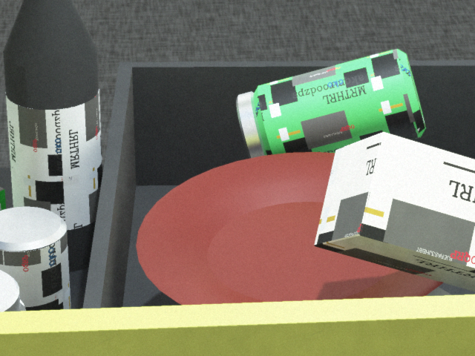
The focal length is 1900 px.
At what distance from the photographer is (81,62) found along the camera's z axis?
4.982 feet

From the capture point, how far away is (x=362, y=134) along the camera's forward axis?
1.548 m

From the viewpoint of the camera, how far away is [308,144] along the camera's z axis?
1552 millimetres

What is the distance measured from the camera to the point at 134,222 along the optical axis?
1.665 m

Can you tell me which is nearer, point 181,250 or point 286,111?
point 181,250

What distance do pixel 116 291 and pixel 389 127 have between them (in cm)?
26.3

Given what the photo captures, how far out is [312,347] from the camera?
35.21 inches

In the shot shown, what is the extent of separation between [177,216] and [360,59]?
21.7 cm

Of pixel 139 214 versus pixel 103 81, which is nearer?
pixel 139 214

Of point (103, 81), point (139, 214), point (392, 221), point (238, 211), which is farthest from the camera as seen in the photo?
point (103, 81)

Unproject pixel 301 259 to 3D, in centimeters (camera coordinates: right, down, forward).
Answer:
(4.8, 6.2, 142.8)

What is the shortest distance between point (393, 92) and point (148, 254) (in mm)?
258

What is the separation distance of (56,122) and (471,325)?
0.695m

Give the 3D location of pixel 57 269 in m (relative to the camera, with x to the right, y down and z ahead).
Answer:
(-0.133, 0.068, 1.403)

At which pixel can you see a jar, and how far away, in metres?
[332,107], 1.543 metres

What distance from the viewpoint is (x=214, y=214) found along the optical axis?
1.483 meters

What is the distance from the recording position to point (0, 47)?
4.242 metres

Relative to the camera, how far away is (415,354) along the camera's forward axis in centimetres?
89.9
